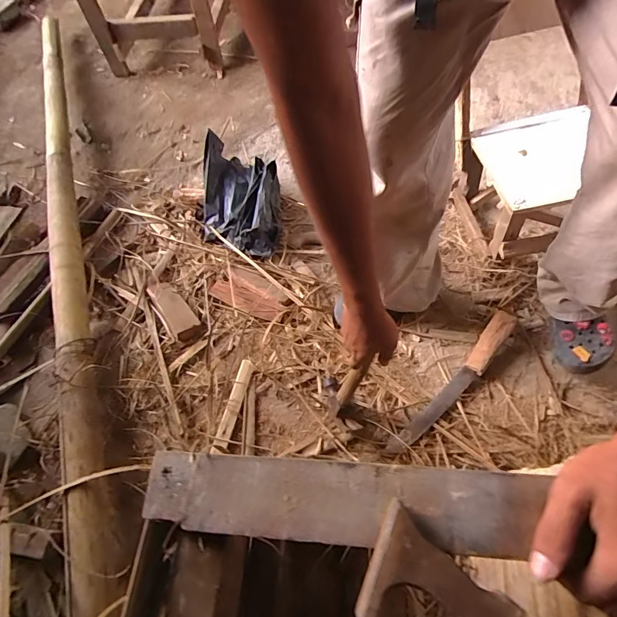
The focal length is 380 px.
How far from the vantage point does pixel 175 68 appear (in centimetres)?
157.9

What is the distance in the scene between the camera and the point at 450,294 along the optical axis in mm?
961

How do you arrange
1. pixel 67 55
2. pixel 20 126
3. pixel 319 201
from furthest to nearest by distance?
pixel 67 55, pixel 20 126, pixel 319 201

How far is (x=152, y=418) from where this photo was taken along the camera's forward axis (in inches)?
31.99

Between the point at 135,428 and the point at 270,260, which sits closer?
the point at 135,428

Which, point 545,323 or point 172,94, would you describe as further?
point 172,94

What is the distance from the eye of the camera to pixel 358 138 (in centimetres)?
35.2

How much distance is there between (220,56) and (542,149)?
1250 mm

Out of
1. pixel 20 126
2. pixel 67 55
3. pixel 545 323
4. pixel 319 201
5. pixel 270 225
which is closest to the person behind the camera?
pixel 319 201

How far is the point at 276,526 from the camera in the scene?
0.947 ft

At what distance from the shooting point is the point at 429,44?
18.01 inches

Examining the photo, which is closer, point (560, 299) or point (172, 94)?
point (560, 299)

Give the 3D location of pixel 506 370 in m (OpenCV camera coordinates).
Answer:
(0.419, 0.130, 0.807)

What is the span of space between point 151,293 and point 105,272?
174 mm

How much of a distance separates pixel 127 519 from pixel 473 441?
65.0cm

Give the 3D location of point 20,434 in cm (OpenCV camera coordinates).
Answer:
(-58.3, 25.5, 77.2)

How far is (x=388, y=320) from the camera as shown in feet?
1.687

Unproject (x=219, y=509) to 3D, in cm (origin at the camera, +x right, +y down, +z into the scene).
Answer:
(-7.0, 15.7, 29.8)

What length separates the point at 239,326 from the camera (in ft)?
3.009

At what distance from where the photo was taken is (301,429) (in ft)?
2.575

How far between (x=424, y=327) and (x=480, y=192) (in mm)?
427

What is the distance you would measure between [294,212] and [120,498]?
80.5cm

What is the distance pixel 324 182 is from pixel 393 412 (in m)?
0.548
